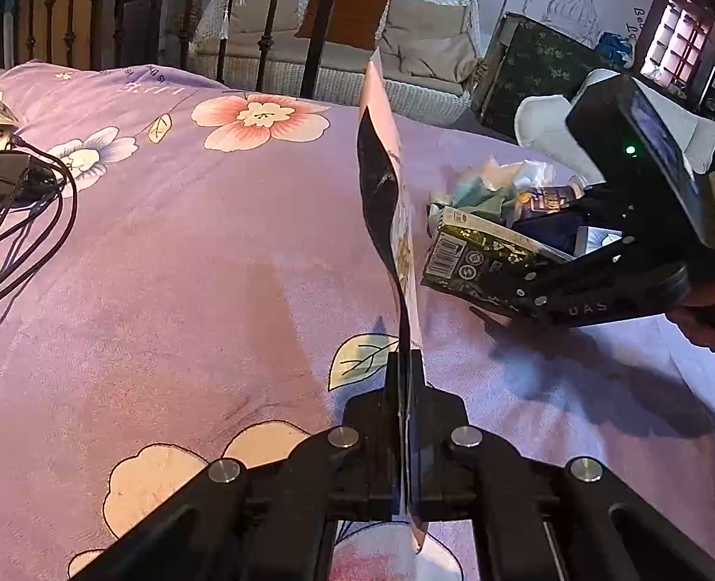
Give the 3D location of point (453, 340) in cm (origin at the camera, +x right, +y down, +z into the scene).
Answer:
(6.1, 3.3, 24.0)

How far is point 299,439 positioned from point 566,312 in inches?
5.77

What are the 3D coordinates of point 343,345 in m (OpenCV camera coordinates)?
(-0.008, 0.032, 0.223)

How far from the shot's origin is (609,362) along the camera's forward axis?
0.815 feet

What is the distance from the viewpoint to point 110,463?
0.14 meters

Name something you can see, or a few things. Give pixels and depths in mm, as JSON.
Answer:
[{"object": "iron railing", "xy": [184, 35], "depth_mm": 713}, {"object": "sofa", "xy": [391, 25], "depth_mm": 1442}, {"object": "pink snack packet", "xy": [384, 181], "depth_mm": 94}, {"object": "carton", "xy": [478, 255], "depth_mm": 249}]

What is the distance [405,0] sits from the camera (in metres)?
1.36

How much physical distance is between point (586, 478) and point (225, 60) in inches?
58.39

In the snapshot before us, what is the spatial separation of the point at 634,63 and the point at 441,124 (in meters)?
1.89

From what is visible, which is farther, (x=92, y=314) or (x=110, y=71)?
(x=110, y=71)

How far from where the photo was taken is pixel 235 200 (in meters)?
0.30

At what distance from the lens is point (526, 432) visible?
0.639ft

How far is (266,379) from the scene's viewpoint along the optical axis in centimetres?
19.6

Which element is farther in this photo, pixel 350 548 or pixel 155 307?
pixel 155 307

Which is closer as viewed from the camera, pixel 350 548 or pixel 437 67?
pixel 350 548

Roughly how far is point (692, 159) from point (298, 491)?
81.34 inches

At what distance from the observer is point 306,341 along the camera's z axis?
220 millimetres

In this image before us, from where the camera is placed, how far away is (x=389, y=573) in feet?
0.44
